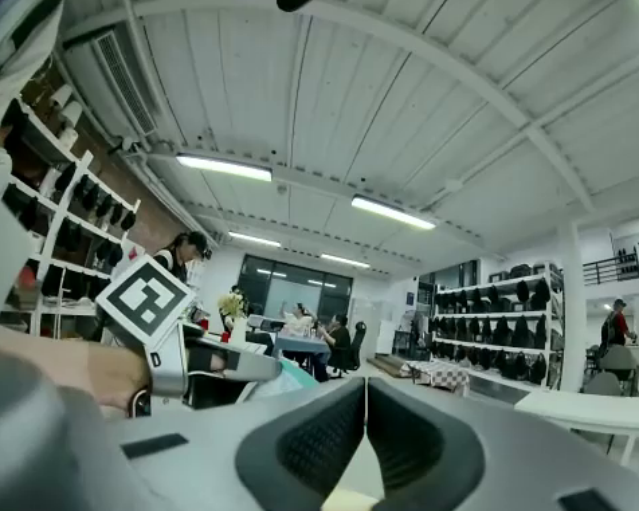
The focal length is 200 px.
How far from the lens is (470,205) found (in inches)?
92.97

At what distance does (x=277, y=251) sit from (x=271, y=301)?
1272mm

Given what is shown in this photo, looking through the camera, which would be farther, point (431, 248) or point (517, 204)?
point (431, 248)

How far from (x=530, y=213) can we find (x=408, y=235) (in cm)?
215.6

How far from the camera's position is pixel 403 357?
15.576ft

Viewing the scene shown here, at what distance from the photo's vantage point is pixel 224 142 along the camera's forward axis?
2502mm

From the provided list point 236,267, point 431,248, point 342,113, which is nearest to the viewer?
point 342,113

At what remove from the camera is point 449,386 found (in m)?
1.822

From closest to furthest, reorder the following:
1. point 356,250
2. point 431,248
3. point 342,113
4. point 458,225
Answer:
1. point 342,113
2. point 458,225
3. point 431,248
4. point 356,250

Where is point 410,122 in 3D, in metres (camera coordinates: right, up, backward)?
(0.784, 1.281, -1.631)

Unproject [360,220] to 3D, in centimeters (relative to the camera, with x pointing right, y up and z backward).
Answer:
(73.2, 64.7, -365.6)

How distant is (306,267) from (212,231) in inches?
107.76

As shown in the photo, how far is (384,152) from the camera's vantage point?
207.6 cm

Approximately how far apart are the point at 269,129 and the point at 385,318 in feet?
15.681

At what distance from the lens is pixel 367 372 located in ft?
13.142

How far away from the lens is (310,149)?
234.6 centimetres

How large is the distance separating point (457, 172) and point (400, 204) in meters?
1.015

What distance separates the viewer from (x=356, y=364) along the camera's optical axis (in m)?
2.918

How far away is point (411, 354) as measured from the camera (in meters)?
4.716

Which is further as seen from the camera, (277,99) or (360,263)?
(360,263)

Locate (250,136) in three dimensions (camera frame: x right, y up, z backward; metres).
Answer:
(-0.865, 1.426, -2.323)

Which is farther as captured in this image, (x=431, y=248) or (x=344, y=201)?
(x=431, y=248)

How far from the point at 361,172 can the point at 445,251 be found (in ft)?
8.852
